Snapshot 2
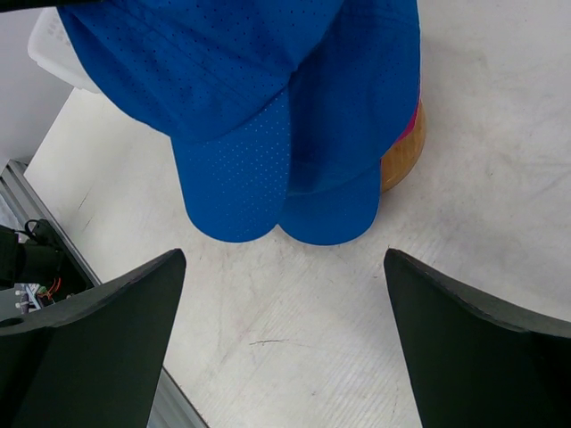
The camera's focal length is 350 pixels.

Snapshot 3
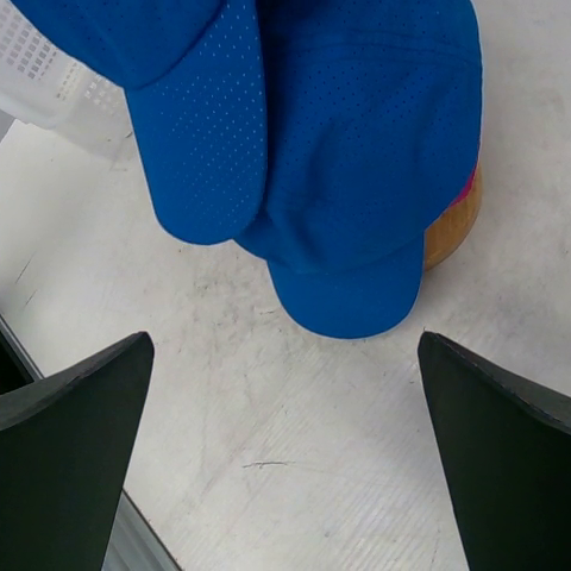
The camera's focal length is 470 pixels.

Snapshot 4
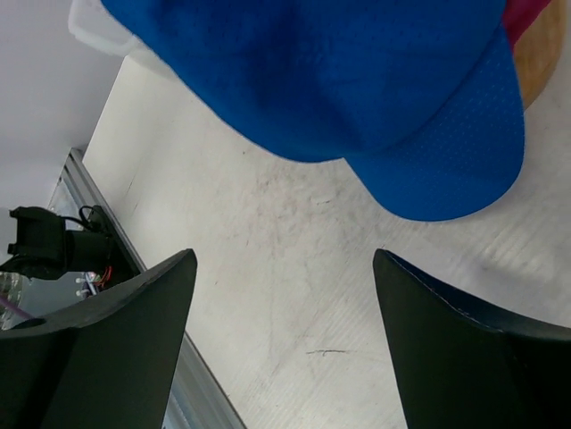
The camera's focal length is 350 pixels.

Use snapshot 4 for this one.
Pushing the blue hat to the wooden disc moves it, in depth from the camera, farther
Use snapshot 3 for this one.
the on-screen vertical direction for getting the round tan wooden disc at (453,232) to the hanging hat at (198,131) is up
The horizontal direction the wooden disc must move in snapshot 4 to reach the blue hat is left.
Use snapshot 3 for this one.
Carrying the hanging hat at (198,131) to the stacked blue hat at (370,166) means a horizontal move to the right in the frame.
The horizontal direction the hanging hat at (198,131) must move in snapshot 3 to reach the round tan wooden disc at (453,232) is right.
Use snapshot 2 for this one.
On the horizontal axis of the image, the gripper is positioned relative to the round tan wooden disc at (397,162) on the left.
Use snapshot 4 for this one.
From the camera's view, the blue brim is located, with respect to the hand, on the right.
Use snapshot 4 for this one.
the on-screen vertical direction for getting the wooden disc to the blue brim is down
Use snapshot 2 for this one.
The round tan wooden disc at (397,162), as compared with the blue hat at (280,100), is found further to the right in the image.
